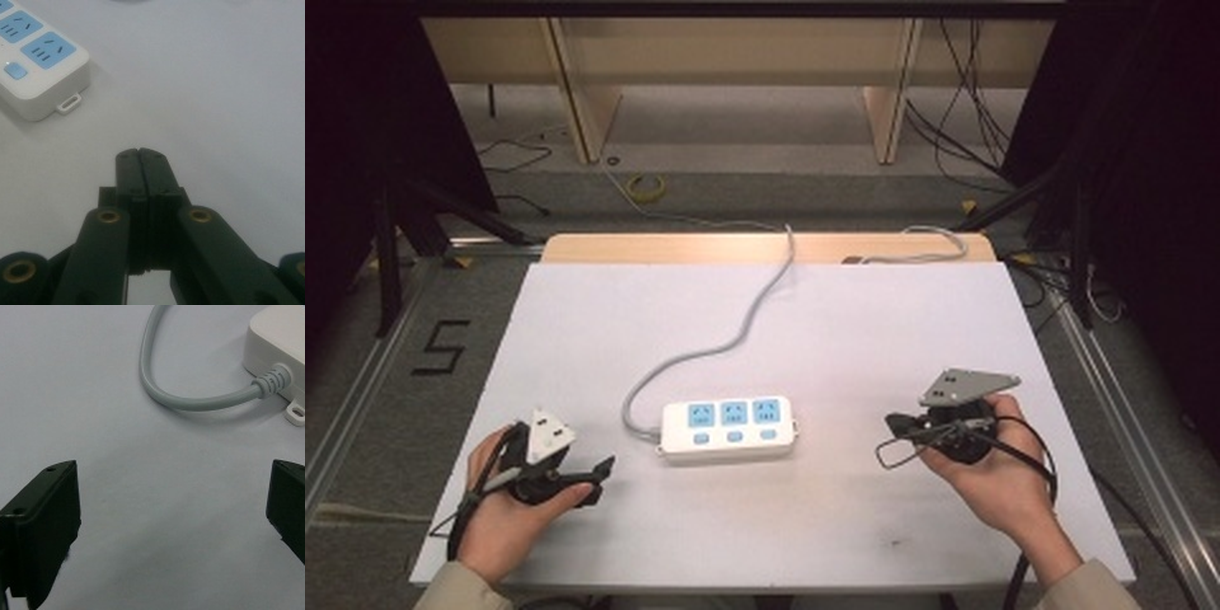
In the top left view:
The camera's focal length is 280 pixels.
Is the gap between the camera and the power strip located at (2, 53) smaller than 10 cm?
no
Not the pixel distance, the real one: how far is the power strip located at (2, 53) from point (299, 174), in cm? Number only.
24.9
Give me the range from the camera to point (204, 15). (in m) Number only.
0.310
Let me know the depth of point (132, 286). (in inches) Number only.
6.6
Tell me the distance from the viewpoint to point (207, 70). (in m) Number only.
0.269
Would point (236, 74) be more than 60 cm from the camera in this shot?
no
